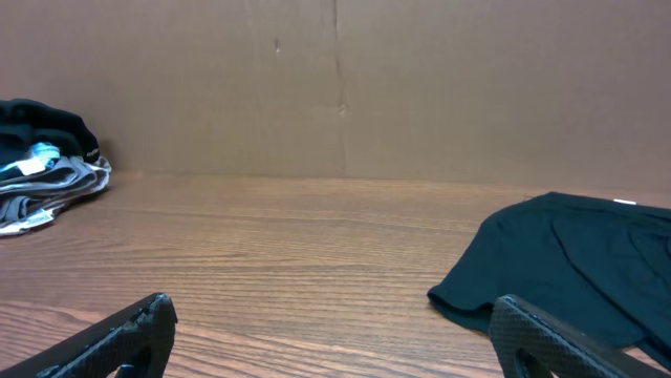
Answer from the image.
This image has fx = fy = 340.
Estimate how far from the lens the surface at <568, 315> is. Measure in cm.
31.3cm.
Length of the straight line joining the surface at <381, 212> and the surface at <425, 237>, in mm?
89mm.
